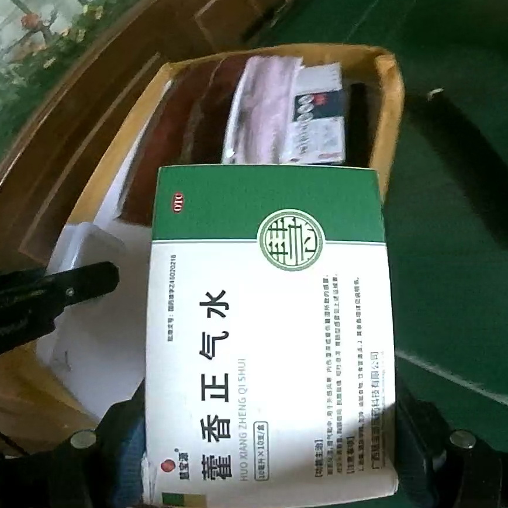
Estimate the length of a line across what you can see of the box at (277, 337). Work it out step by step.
True span ~ 6.8 cm
Edge pixels: (147, 337), (392, 337)
Span in the image = 392 - 147 = 245 px
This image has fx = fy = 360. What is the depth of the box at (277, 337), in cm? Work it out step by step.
Depth = focal length * true span / span in the image = 360 * 6.8 / 245 = 10.0 cm
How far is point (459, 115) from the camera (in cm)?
21.7
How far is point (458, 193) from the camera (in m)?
0.208
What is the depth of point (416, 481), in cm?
7.2
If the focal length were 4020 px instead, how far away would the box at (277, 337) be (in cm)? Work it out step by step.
Depth = focal length * true span / span in the image = 4020 * 6.8 / 245 = 111.6 cm
